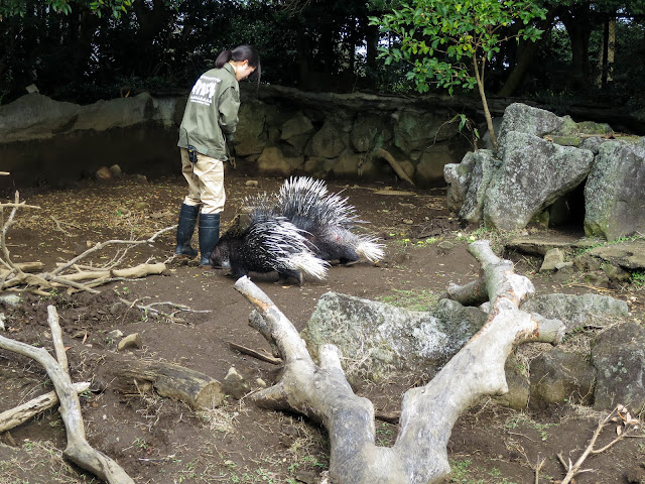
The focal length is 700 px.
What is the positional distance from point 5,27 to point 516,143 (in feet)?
22.5

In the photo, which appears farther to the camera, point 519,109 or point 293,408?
point 519,109

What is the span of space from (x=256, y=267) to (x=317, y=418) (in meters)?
2.74

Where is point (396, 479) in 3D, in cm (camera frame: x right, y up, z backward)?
(26, -84, -250)

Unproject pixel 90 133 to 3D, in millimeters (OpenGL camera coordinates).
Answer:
(-3216, 1500, -9719)

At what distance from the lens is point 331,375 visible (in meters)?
3.12

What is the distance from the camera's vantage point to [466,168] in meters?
7.32

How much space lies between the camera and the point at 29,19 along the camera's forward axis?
9047 mm

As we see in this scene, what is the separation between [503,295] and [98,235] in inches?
188

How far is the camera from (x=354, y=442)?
264 cm

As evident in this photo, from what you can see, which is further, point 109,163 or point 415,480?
point 109,163

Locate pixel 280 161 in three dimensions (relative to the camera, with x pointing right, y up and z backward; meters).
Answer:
(-0.65, 1.25, -10.95)

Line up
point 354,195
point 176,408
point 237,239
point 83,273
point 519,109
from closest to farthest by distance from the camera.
point 176,408 → point 83,273 → point 237,239 → point 519,109 → point 354,195

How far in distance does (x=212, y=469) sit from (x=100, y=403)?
688 mm

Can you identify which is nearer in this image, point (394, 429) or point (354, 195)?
point (394, 429)

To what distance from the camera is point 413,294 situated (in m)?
5.10

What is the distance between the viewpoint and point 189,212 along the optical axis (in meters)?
6.13

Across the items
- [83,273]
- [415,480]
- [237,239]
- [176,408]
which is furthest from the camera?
[237,239]

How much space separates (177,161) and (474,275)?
6.28 meters

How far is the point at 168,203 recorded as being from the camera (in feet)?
28.5

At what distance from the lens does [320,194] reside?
639 centimetres

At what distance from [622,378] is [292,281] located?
2.94 m

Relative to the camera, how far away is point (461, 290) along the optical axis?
167 inches
